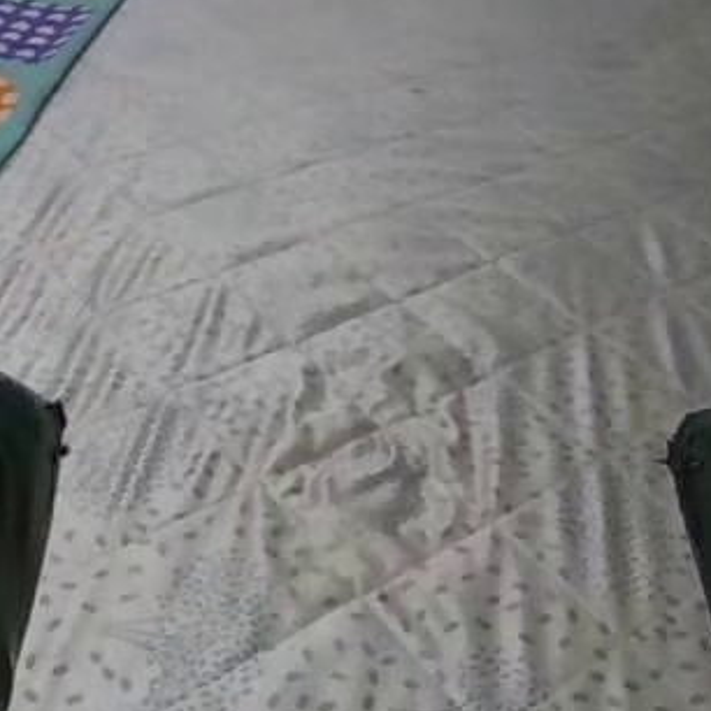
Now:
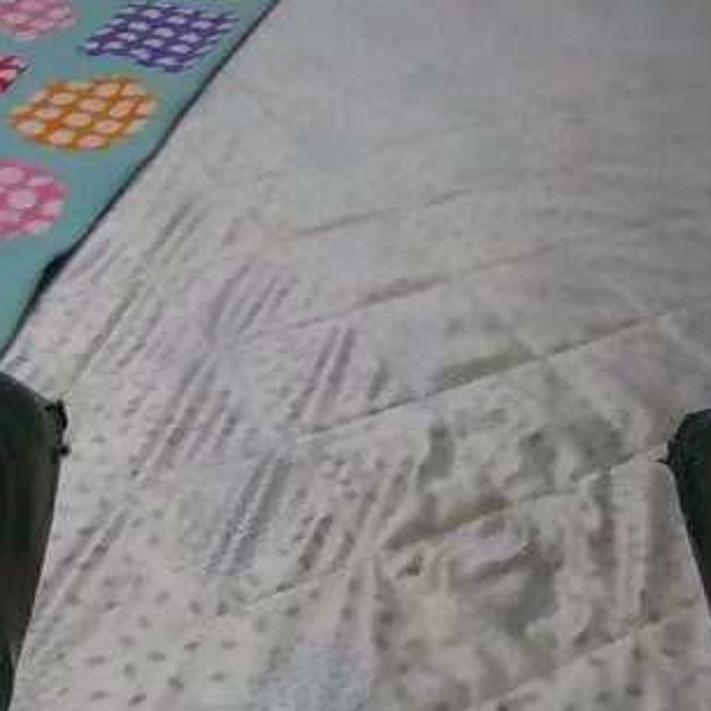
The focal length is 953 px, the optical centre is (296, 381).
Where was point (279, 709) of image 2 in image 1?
[187, 618]
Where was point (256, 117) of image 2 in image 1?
[118, 102]
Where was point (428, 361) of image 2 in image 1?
[296, 310]
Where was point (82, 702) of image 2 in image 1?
hidden
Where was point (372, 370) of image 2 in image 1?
[246, 322]
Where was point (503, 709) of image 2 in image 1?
[383, 597]
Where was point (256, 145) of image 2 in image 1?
[120, 127]
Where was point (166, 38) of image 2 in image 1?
[22, 31]
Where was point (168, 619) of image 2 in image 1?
[76, 553]
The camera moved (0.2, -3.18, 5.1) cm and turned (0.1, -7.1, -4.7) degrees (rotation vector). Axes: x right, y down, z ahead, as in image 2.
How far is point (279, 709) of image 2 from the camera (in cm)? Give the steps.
Same point in image 1: (187, 618)
Lens distortion: small
Corrected for the turn = (187, 618) rotated by (-0.1, 7.1, 4.7) degrees = (286, 613)
Disparity in y = 613 - 709 = -96 px
Pixels from centre = 613 - 381 = 232 px
Depth = (focal length · move down - pixels from centre · move ahead) / disparity = (953 · (-3.18) - 232 · 5.1) / (-96) = (-3030.54 - 1183.2) / (-96) = -4213.74 / (-96) = 43.9 cm
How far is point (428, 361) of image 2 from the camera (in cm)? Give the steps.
Same point in image 1: (296, 310)
Lens distortion: small
Corrected for the turn = (296, 310) rotated by (-0.1, 7.1, 4.7) degrees = (420, 316)
Disparity in y = 316 - 361 = -45 px
Pixels from centre = 316 - 381 = -65 px
Depth = (focal length · move down - pixels from centre · move ahead) / disparity = (953 · (-3.18) - (-65) · 5.1) / (-45) = (-3030.54 - (-331.5)) / (-45) = -2699.04 / (-45) = 60.0 cm
